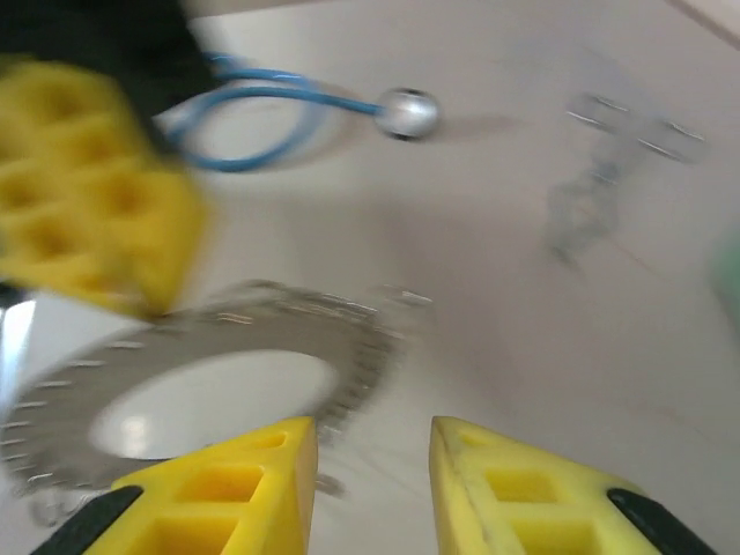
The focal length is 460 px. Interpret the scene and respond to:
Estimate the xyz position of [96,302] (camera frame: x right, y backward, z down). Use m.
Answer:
(-0.065, -0.109, 0.006)

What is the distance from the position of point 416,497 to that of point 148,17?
0.234 meters

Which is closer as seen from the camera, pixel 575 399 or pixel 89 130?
pixel 89 130

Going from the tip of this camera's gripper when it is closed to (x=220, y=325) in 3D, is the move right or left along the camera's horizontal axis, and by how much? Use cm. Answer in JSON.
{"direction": "left", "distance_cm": 4.2}

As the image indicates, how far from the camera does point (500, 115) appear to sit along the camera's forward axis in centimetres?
41.9

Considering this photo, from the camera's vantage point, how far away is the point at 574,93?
0.439 m

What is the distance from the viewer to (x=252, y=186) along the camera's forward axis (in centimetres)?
36.6

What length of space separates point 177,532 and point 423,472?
0.203 m

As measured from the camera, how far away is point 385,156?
1.268ft

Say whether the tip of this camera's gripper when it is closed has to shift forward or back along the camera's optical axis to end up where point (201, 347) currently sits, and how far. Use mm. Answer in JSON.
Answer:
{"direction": "forward", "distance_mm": 35}

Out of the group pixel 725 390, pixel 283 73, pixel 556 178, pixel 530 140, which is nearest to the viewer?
pixel 725 390

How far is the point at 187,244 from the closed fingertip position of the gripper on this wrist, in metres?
0.067

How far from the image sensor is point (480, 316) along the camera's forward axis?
0.974ft

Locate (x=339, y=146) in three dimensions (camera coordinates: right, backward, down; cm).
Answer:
(-2.5, -39.4, -11.4)

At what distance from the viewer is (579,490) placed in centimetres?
6.3

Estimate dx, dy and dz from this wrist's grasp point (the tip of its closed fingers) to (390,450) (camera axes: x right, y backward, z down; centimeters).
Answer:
(1.1, -15.4, 6.1)

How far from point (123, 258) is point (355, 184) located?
10.73 inches

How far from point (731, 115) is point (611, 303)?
0.272 meters

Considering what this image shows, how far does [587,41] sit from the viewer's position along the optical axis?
0.498m

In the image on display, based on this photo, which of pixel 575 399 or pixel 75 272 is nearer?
pixel 75 272

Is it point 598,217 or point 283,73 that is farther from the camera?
point 283,73

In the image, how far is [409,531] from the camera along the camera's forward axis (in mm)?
226

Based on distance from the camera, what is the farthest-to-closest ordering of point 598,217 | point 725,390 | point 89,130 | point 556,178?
point 556,178
point 598,217
point 725,390
point 89,130

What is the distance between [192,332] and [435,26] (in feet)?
1.667

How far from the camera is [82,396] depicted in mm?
128

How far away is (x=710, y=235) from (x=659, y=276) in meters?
0.064

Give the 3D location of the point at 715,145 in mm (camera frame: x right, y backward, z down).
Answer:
(305, -395, -116)
